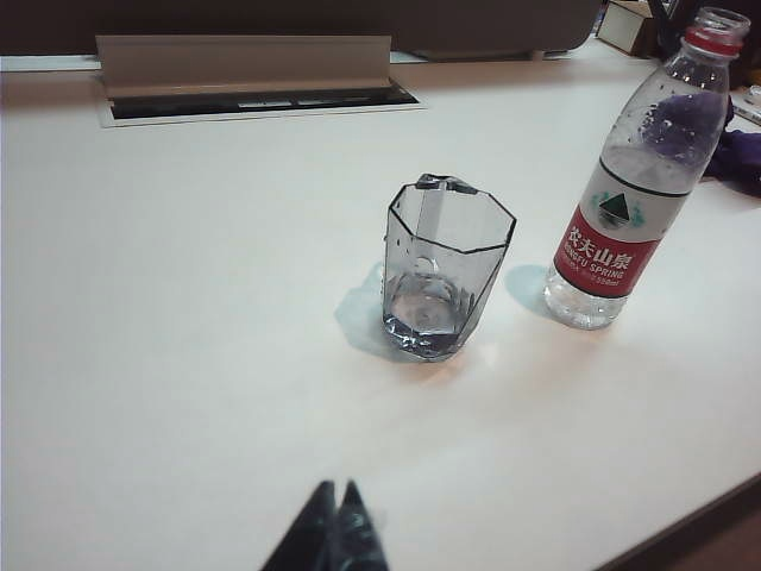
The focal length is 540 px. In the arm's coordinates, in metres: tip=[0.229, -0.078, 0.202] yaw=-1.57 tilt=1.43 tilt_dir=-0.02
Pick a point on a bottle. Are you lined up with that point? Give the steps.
Bottle: at (637, 189)
Spot straight below the gripper: below the picture
Offset right in the picture ≈ 0.174 m
Offset up in the picture ≈ 0.267 m
Picture right, in the arm's axes = (cos(yaw), sin(yaw)) = (cos(-1.57), sin(-1.57)) = (0.001, -1.000)
Picture up, in the arm's axes = (-sin(yaw), cos(yaw)) = (1.000, 0.001)
Move = offset right × picture right + offset up × picture up = 0.174 × (0.001, -1.000) + 0.267 × (1.000, 0.001) = (0.267, -0.174) m
Target = tip + move = (0.229, -0.078) + (0.267, -0.174) = (0.496, -0.252) m
Length of the move = √(0.267² + (-0.174)²) = 0.319 m
Lined up (within 0.02 m)? 0.319 ≥ 0.02, so no
